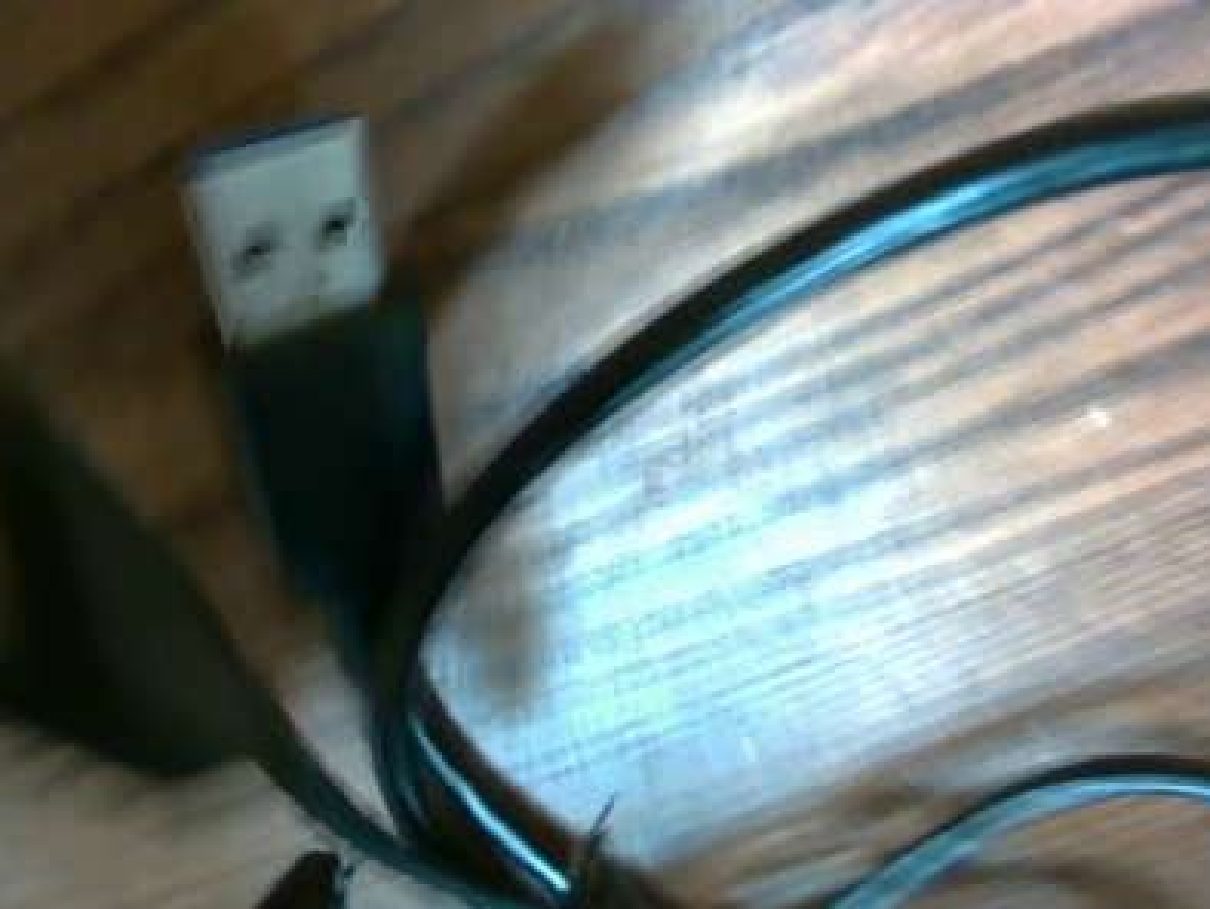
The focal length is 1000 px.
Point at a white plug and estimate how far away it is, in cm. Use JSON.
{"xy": [277, 188], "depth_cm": 7.5}
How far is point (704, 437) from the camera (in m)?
0.092
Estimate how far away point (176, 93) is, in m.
0.073
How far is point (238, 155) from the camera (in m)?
0.074
